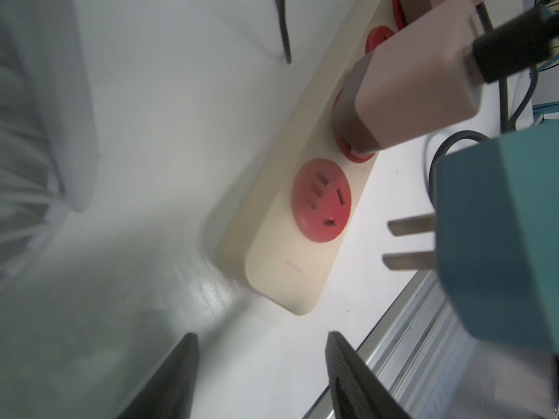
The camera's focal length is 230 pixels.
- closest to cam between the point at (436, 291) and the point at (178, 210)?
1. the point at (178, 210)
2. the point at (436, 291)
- 1.
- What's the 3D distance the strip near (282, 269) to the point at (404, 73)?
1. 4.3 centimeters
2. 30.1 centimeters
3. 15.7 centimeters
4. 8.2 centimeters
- 4.
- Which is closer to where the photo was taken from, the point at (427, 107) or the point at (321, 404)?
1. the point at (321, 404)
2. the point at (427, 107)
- 2.
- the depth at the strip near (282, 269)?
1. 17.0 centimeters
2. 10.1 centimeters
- 2.
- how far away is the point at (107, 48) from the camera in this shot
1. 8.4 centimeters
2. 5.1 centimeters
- 1.
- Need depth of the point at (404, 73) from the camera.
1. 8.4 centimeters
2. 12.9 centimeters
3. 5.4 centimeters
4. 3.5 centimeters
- 1.
